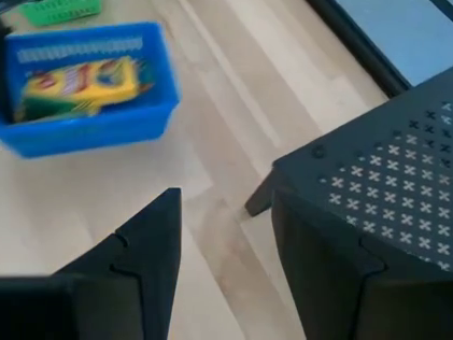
Input: If the blue basket at [131, 121] were dragged vertically to the bottom of the photo, would the bottom-left quarter contain it?
Output: yes
Input: Would the NumPy slice img[:, img.shape[1] // 2:] include the part of the blue basket at [131, 121]?
Output: no
